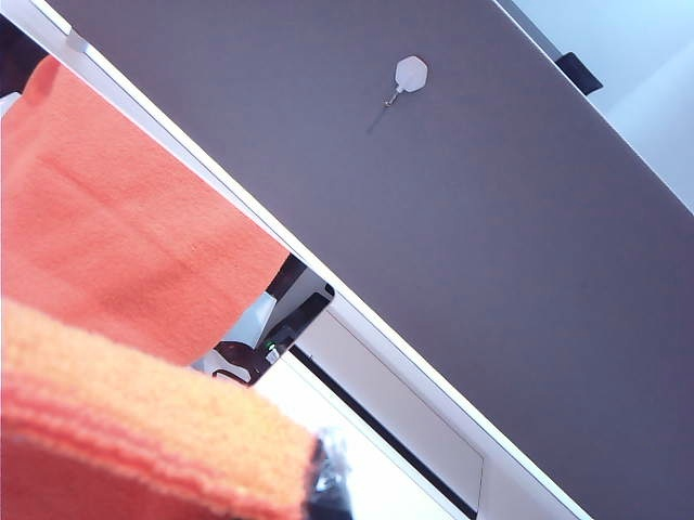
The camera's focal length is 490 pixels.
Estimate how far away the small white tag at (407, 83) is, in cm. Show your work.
True size: about 2.6 cm
Edge pixels: (395, 79), (420, 88)
Apparent size = sqrt((420 - 395)^2 + (88 - 79)^2) = 27 px
Distance = focal length * true size / apparent size = 490 * 2.6 / 27 = 47.2 cm
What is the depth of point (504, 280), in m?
0.54
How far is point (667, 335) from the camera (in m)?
0.52
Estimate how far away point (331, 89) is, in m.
0.49
